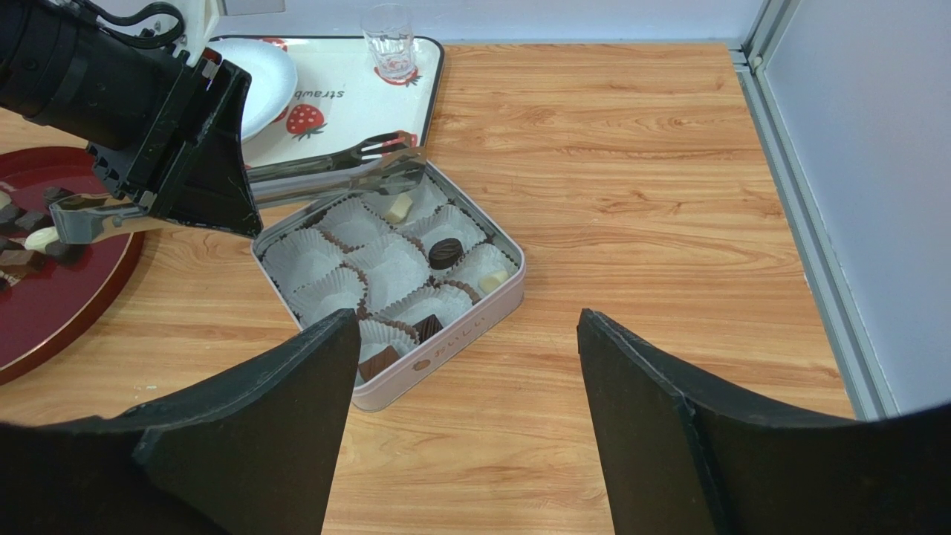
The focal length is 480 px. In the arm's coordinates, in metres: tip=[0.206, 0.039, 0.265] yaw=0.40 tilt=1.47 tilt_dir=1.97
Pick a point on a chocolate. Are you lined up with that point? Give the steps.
Chocolate: pixel (447, 250)
Going straight down, the gripper lands at: (486, 474)
Gap right in the picture: about -0.031 m
Gap up in the picture: about 0.189 m
Picture right, in the arm's axes = (cos(yaw), sin(yaw)) = (cos(0.40), sin(0.40)) = (0.921, 0.389)
Picture up, in the arm's axes = (-sin(yaw), cos(yaw)) = (-0.389, 0.921)
Move = gap right * picture right + gap up * picture up = -0.031 * (0.921, 0.389) + 0.189 * (-0.389, 0.921) = (-0.102, 0.162) m
Goal = tip + move = (0.206, 0.039) + (-0.102, 0.162) = (0.104, 0.201) m
Length of the move = sqrt((-0.102)^2 + 0.162^2) = 0.191 m
Lined up (within 0.02 m)? 0.191 >= 0.02, so no
